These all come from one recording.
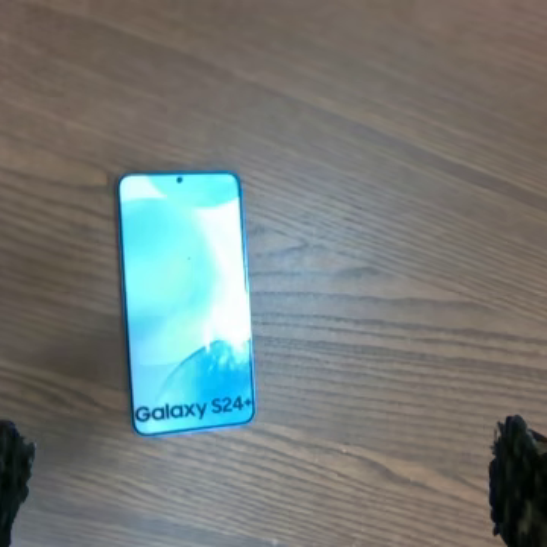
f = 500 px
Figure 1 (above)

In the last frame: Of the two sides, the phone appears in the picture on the left.
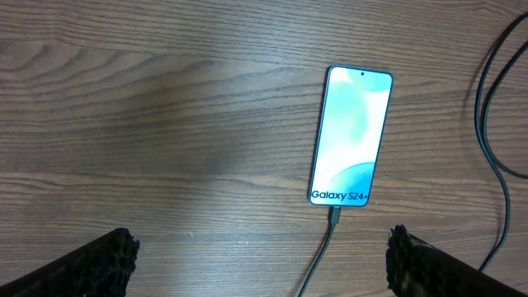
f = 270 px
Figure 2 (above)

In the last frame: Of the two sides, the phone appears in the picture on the right.
